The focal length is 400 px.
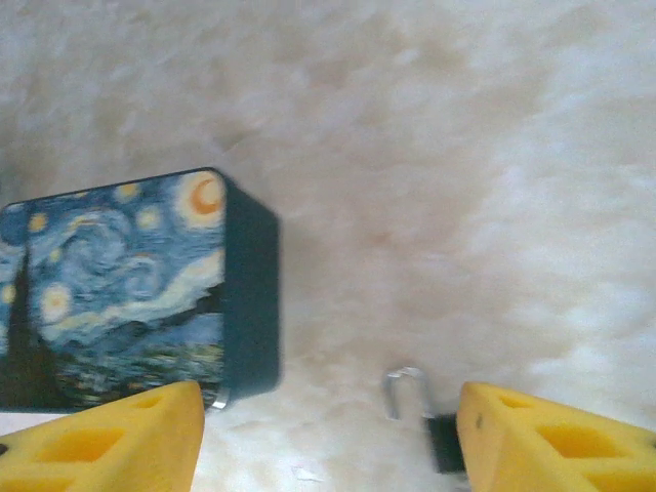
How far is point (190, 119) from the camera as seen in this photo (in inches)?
12.90

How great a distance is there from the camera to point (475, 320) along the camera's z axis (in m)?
0.235

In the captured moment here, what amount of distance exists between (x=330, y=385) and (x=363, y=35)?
0.814 ft

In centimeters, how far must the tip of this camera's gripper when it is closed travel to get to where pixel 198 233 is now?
14.5

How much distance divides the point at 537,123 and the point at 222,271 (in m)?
0.207

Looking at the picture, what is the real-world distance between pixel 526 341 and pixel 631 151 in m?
0.125

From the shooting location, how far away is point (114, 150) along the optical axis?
1.134 feet

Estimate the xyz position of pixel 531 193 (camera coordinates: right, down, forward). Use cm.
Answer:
(12.1, -3.4, 23.9)

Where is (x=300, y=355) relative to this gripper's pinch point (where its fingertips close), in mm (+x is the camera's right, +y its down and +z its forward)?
(-18, 33, 168)

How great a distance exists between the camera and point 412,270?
0.251m

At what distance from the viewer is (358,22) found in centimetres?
29.9

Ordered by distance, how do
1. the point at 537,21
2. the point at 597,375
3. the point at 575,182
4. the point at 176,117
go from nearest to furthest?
the point at 597,375, the point at 575,182, the point at 537,21, the point at 176,117

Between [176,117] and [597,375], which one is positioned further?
[176,117]

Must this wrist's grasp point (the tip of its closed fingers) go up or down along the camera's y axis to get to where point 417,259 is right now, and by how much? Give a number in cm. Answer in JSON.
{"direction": "up", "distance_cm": 2.9}

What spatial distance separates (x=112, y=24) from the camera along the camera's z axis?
378 millimetres

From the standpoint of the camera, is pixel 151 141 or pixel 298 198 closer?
pixel 298 198

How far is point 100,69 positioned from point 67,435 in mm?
399

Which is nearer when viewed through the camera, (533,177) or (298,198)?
(533,177)

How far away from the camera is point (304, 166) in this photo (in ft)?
0.944

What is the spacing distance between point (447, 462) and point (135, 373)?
0.564 feet

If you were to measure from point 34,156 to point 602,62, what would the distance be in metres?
0.462

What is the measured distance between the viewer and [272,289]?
25.9cm

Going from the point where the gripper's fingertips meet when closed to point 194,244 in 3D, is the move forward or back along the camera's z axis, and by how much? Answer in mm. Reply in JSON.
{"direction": "forward", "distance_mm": 119}

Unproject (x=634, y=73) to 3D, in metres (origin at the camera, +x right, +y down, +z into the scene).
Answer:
(0.181, -0.105, 0.236)

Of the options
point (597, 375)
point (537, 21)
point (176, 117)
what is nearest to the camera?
point (597, 375)

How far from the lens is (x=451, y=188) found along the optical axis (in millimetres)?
254

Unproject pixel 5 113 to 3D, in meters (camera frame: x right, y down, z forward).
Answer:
(-0.323, -0.137, 0.399)
